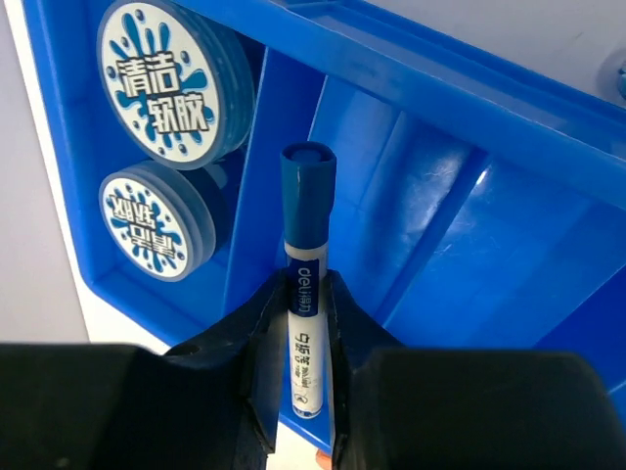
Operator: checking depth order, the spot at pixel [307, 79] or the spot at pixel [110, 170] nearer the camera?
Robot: spot at pixel [307, 79]
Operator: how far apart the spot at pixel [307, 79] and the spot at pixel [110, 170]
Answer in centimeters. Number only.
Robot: 11.9
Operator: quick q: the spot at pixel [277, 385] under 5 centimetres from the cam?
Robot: No.
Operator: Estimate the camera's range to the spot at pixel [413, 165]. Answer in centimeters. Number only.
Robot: 19.1
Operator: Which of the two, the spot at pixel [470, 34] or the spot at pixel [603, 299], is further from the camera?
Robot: spot at pixel [603, 299]
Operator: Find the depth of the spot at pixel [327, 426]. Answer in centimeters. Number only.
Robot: 20.9
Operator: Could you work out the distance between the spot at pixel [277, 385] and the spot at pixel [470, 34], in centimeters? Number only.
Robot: 15.1
